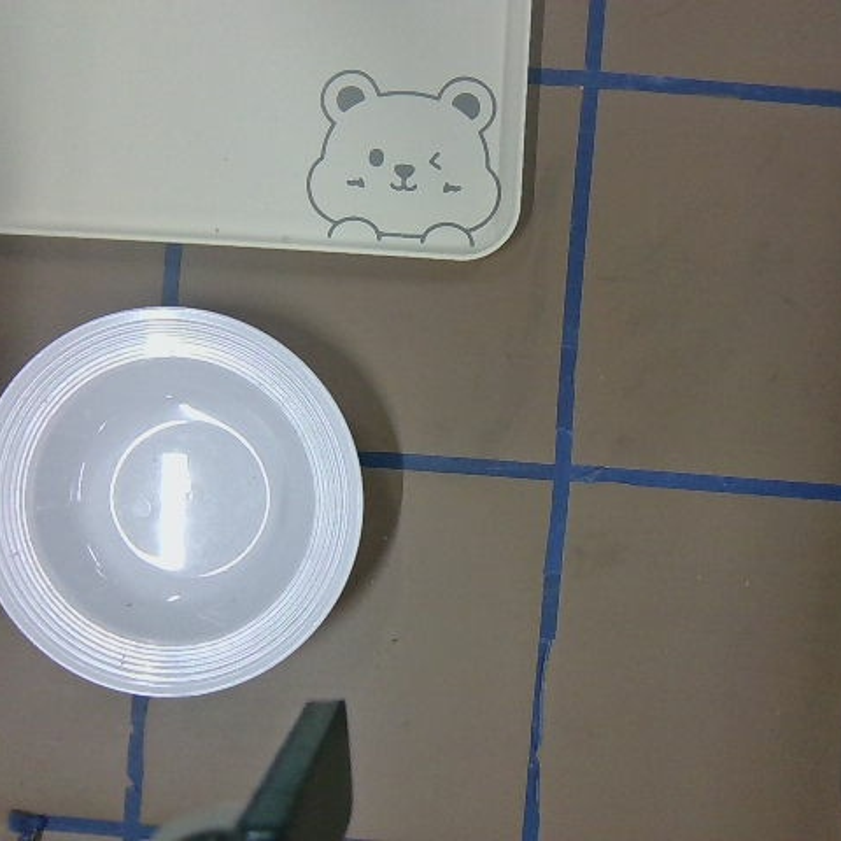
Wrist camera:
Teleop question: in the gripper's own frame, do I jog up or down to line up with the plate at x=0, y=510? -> Down.
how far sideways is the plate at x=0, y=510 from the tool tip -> 31.6 centimetres left.
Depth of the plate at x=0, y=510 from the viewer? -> 46.4 centimetres.
